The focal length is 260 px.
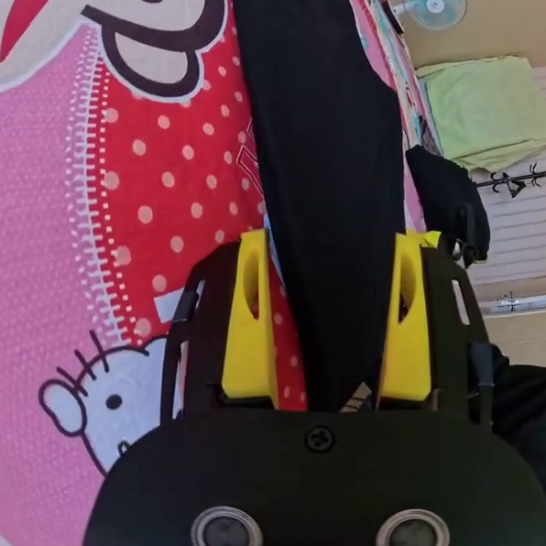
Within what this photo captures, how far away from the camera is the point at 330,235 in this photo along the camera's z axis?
220mm

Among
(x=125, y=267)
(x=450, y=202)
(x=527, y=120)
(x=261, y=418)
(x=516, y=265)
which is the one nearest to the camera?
(x=261, y=418)

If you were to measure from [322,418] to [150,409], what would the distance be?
9.5 centimetres

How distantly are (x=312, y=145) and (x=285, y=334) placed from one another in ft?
0.534

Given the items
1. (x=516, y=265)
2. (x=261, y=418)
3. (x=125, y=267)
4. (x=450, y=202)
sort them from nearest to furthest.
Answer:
(x=261, y=418) < (x=125, y=267) < (x=450, y=202) < (x=516, y=265)

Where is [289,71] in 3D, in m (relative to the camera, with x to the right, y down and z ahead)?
(0.006, -0.183, 0.192)

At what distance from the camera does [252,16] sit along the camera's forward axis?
16.1 centimetres

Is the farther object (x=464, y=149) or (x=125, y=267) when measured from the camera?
(x=464, y=149)

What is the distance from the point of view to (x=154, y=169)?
0.401 feet

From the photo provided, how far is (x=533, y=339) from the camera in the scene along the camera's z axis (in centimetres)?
100.3

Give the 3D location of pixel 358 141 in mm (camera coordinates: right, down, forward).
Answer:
(96, -155, 265)

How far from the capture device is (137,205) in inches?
4.58

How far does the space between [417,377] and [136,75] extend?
190 millimetres

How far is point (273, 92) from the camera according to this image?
18.0cm

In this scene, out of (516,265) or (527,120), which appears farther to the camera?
(516,265)

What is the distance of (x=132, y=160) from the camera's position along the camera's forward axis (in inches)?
4.48

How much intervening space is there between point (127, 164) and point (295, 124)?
0.144m

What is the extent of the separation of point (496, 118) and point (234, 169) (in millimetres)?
2605

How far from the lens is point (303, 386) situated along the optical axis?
0.184 meters

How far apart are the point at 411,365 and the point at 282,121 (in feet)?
0.642

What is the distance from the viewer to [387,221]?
312 mm

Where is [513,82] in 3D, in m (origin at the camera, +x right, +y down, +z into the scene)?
(2.062, -1.683, 1.175)

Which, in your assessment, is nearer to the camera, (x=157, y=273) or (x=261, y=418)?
(x=261, y=418)
